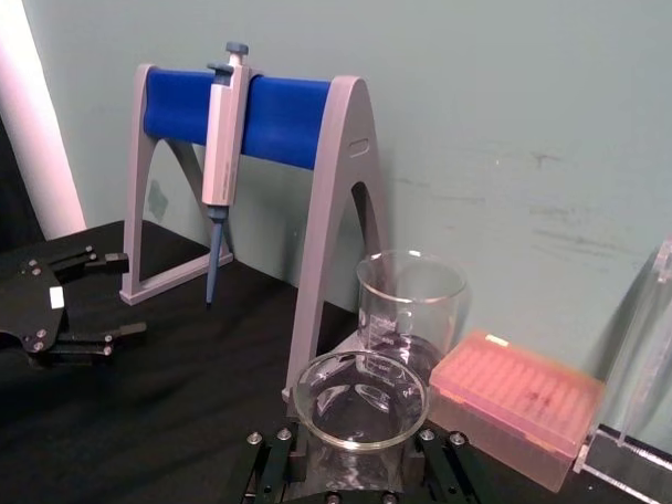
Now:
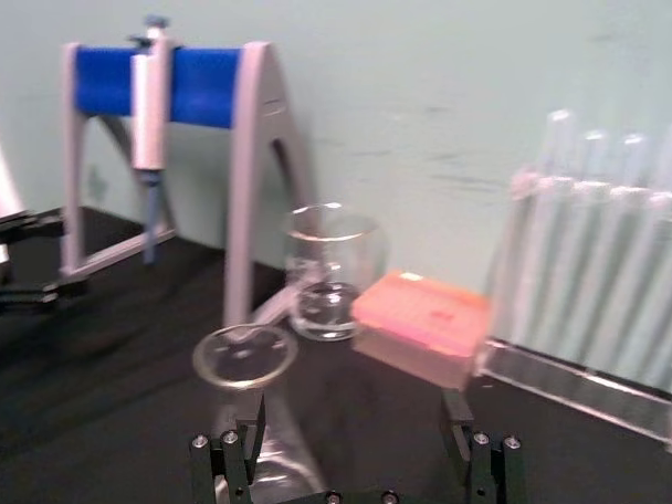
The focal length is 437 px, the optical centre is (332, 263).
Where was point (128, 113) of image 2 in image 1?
[200, 143]
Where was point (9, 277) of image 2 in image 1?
[66, 324]
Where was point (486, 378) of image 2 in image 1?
[586, 475]
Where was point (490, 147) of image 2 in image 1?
[611, 206]
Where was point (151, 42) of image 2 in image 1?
[229, 71]
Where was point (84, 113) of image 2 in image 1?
[154, 137]
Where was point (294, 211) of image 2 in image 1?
[369, 257]
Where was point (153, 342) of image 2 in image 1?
[208, 388]
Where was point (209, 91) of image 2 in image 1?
[288, 126]
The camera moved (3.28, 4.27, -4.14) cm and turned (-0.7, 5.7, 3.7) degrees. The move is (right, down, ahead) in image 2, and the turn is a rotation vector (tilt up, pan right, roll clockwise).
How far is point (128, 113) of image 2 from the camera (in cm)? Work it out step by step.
In image 1: (200, 143)
Lens distortion: small
Without the rotation = (200, 143) rotated by (0.7, -5.7, -3.7) degrees = (142, 143)
Disparity in y = 143 − 113 = 30 px
Pixels from centre = 143 − 263 = -120 px
Depth = (focal length × move down − pixels from centre × move ahead) / disparity = (437 × 4.27 − (-120) × (-4.14)) / 30 = (1865.99 − 496.8) / 30 = 1369.19 / 30 = 45.6 cm
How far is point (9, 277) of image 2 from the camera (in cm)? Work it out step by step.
In image 1: (66, 324)
Lens distortion: small
Without the rotation = (66, 324) rotated by (0.7, -5.7, -3.7) degrees = (8, 342)
Disparity in y = 342 − 277 = 65 px
Pixels from centre = 342 − 263 = 79 px
Depth = (focal length × move down − pixels from centre × move ahead) / disparity = (437 × 4.27 − 79 × (-4.14)) / 65 = (1865.99 − (-327.06)) / 65 = 2193.05 / 65 = 33.7 cm
